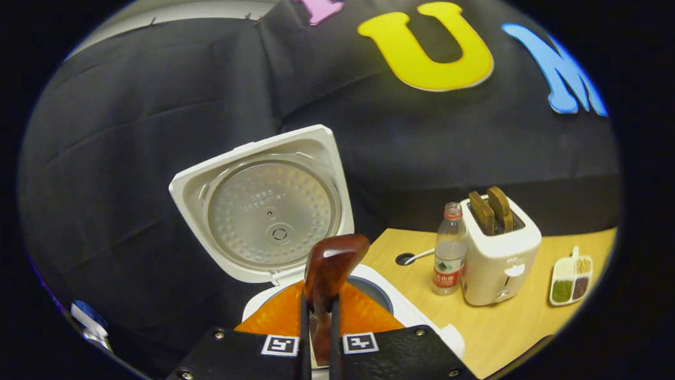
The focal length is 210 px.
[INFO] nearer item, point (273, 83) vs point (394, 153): point (394, 153)
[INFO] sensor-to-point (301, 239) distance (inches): 10.3
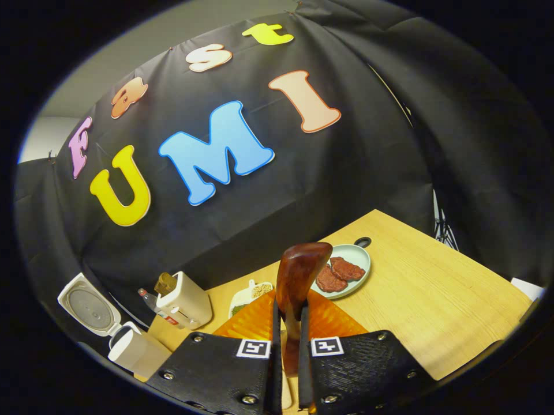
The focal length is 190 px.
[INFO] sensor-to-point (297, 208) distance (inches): 24.6
